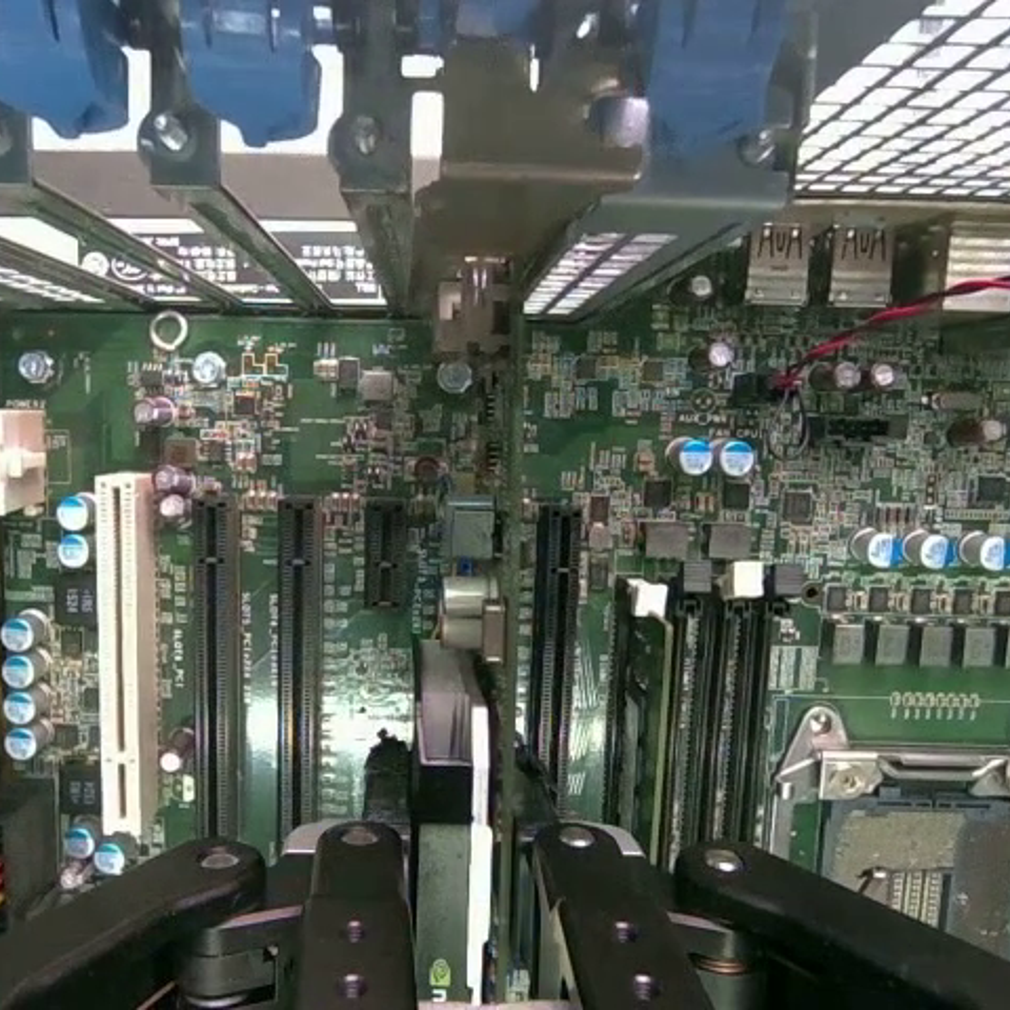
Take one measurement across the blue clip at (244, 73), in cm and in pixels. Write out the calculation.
Actual size ≈ 1.2 cm
Edge pixels: (188, 73), (320, 73)
Size in pixels = 320 - 188 = 132 px
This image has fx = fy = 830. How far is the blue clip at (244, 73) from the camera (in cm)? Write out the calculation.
Distance = focal length × actual size / size in pixels = 830 × 1.2 / 132 = 7.5 cm
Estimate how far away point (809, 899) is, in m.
0.091
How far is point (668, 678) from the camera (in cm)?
17.3
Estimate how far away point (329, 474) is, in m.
0.199
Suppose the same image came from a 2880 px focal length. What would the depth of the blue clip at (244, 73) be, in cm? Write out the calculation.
Distance = focal length × actual size / size in pixels = 2880 × 1.2 / 132 = 26.2 cm
